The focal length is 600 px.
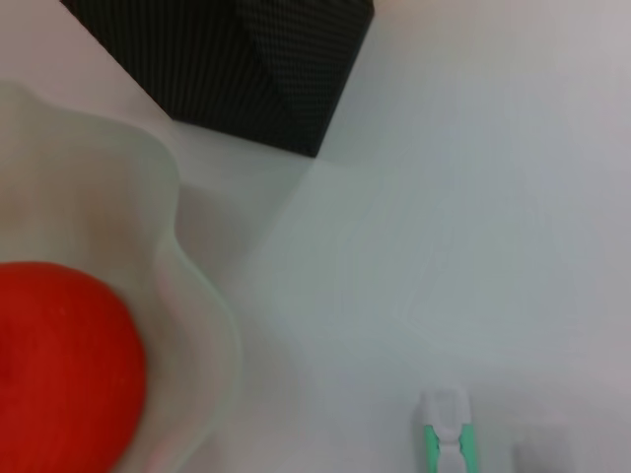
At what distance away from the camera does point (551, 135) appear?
0.223m

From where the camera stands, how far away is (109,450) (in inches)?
8.00

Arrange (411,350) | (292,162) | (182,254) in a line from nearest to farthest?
(182,254) < (411,350) < (292,162)

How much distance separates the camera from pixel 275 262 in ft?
0.767

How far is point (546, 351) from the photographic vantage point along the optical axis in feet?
0.666

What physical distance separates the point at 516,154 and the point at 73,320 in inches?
6.58

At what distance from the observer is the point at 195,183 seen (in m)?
0.251

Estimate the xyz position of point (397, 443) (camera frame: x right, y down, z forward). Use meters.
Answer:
(0.030, 0.070, 0.205)

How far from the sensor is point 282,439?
214 mm

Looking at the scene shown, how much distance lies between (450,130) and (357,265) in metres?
0.064

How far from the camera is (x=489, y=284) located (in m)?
0.213

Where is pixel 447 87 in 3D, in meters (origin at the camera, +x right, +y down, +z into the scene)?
(0.055, -0.060, 0.238)

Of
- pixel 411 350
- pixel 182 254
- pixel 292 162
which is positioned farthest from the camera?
pixel 292 162

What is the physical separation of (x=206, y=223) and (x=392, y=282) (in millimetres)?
80

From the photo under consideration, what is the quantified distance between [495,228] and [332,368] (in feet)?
0.255

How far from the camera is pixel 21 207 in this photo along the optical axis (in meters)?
0.246

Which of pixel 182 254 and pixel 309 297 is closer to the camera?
pixel 182 254

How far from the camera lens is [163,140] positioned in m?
0.261

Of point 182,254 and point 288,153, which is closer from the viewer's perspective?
point 182,254

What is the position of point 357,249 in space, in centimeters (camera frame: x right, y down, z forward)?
(1.8, 0.4, 22.8)

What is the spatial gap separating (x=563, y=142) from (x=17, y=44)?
0.832 ft

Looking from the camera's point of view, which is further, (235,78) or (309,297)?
(309,297)

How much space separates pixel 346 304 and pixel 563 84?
116mm
